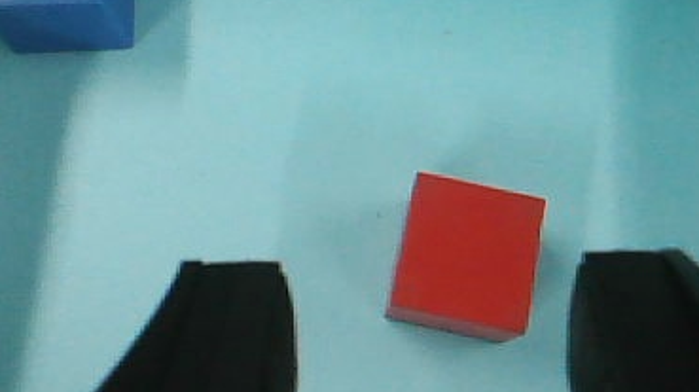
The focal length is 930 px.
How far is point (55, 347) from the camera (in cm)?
26.0
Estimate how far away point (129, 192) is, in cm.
27.6
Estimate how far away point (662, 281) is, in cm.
10.2
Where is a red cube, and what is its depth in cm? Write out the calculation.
Location: (470, 245)
Endpoints: (454, 330), (485, 186)
Size in the image = sqrt((485 - 454)**2 + (330 - 186)**2) = 147 px
Actual size ~ 3.9 cm
Depth = focal length * actual size / size in the image = 930 * 3.9 / 147 = 24.7 cm
